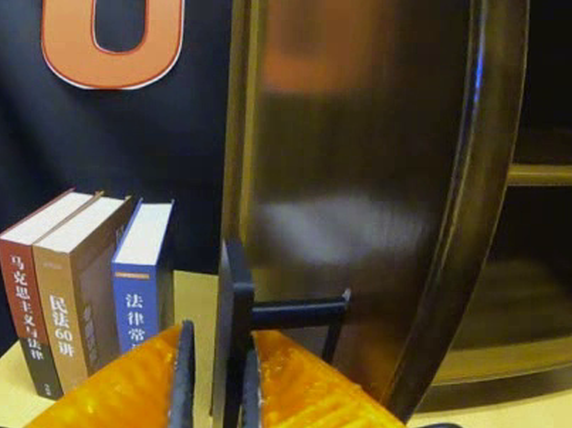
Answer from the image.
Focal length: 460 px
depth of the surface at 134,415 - 0.094 metres.
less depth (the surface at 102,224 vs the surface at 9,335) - The surface at 102,224.
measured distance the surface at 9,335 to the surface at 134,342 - 0.597 metres.
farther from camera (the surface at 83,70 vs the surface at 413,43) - The surface at 83,70.
